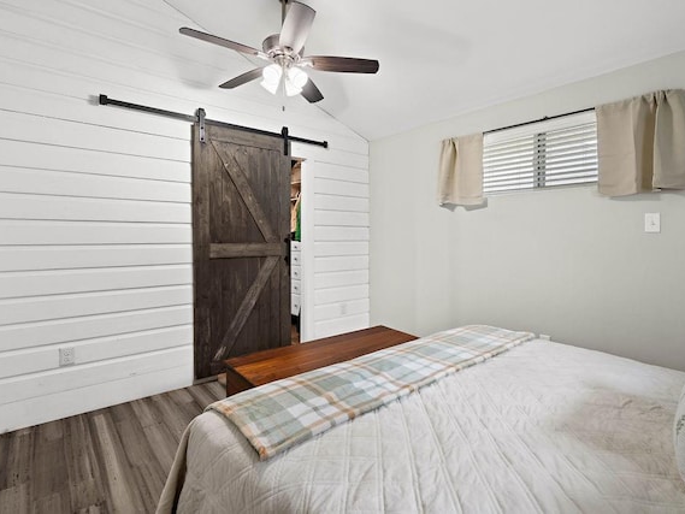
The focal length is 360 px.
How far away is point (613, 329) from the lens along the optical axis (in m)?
2.41

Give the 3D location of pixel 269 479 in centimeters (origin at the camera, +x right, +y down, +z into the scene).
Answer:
(-19, 59, 95)

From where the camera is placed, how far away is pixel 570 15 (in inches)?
84.1

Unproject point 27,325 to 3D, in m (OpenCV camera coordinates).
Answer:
(-2.05, 0.45, 2.39)

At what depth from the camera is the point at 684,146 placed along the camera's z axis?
2.07 metres

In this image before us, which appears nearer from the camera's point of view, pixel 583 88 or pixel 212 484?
pixel 212 484

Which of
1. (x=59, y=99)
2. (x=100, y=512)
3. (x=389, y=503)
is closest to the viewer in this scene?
(x=389, y=503)

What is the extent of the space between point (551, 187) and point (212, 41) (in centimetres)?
257

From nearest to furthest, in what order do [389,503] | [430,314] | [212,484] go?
[389,503] < [212,484] < [430,314]

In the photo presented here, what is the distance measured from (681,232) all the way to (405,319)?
2424mm

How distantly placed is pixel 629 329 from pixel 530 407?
161cm

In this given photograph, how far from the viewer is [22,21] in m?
2.35

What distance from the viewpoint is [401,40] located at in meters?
2.72

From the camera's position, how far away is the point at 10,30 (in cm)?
231

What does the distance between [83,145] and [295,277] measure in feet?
8.77

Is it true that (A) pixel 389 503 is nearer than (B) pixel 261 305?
Yes

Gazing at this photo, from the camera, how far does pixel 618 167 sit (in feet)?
7.70

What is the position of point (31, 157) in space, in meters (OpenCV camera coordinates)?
(-2.01, -0.65, 2.38)

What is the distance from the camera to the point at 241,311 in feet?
10.8

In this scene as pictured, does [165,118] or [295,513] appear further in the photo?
[165,118]

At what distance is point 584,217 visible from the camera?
2533 mm

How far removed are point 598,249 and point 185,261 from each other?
10.3ft

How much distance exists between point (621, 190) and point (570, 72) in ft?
3.07
